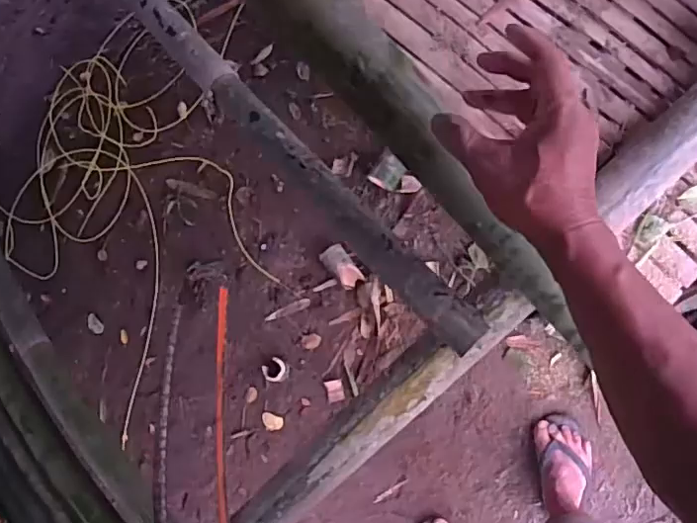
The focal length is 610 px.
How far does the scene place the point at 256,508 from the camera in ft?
2.246

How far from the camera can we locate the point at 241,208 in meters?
1.379

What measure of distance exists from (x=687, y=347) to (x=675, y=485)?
3.29 inches

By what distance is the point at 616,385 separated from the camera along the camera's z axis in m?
0.334

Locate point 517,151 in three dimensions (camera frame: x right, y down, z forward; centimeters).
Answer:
(10.0, -6.7, 35.2)

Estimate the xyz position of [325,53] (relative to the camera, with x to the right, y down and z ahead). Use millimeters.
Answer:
(-24, -169, 481)

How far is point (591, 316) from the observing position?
342 millimetres

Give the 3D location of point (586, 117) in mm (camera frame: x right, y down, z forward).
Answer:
(141, -89, 343)

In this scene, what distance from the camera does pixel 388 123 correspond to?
0.486m

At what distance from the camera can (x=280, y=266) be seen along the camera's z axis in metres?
1.343

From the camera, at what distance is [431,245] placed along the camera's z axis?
1244 millimetres

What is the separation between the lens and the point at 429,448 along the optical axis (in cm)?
123.2

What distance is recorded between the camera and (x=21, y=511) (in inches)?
29.94

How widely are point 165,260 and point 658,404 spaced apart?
1271 mm
